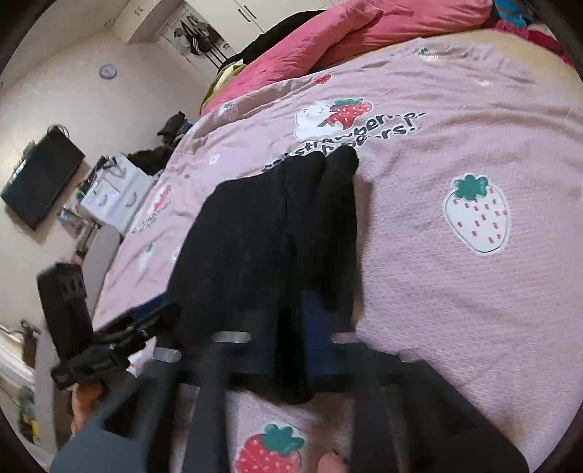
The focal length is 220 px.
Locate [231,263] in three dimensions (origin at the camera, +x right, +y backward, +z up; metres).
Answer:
(-0.049, -0.183, -0.021)

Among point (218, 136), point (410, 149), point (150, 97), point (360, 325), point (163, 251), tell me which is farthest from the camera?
point (150, 97)

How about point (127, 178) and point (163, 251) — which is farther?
point (127, 178)

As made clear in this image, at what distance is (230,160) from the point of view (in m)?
0.447

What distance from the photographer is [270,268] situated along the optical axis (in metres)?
0.158

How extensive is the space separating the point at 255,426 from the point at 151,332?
0.370ft

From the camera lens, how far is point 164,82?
2.055 m

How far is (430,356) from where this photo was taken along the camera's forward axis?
0.329 feet

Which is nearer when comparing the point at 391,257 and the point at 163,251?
the point at 391,257

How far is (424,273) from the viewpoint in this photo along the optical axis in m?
0.136

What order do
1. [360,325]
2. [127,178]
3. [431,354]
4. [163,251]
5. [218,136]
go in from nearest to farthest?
1. [431,354]
2. [360,325]
3. [163,251]
4. [218,136]
5. [127,178]

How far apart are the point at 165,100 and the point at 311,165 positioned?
2968 millimetres

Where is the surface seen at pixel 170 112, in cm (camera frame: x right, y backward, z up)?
(-146.8, -214.2, 156.4)

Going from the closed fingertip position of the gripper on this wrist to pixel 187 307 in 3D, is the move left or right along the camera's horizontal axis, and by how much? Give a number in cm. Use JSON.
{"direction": "left", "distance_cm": 9.4}

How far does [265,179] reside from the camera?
23.6cm

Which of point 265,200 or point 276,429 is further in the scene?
point 265,200

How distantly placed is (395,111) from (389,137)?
67 mm

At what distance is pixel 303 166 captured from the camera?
19.3 centimetres

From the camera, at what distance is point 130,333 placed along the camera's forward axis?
130 mm

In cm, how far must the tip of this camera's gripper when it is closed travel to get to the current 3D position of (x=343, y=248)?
6.0

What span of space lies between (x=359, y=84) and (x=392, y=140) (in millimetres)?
239

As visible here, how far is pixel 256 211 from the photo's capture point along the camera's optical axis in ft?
0.688

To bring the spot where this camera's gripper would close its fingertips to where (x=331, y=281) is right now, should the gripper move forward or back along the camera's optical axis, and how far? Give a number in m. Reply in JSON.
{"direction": "forward", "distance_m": 0.021}

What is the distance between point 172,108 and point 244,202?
2.877 metres

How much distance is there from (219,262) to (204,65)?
350.4 centimetres

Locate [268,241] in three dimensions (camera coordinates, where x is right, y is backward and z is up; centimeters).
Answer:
(-1.7, -17.2, -0.1)

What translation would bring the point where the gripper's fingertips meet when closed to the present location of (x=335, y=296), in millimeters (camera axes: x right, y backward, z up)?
(30, -18, -3)
